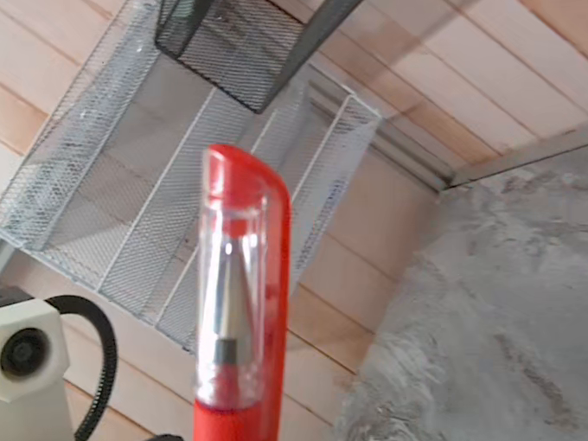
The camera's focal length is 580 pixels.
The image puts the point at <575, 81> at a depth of 58 centimetres.
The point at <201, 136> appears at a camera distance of 68 centimetres.
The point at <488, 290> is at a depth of 57 centimetres.
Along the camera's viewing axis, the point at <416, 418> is 56 centimetres out.
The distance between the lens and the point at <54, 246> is 61 centimetres.
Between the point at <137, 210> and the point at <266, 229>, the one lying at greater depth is the point at <137, 210>.
